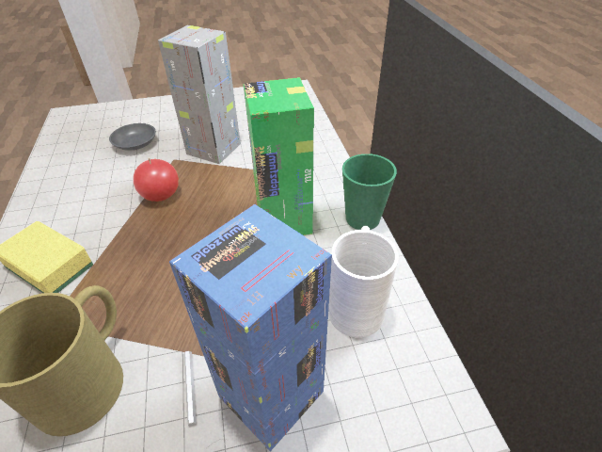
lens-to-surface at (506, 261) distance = 614 millimetres
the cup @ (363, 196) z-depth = 516 millimetres
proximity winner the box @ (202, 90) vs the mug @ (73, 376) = the mug
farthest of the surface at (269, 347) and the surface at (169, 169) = the surface at (169, 169)
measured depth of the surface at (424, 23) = 731 millimetres
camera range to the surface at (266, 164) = 468 millimetres
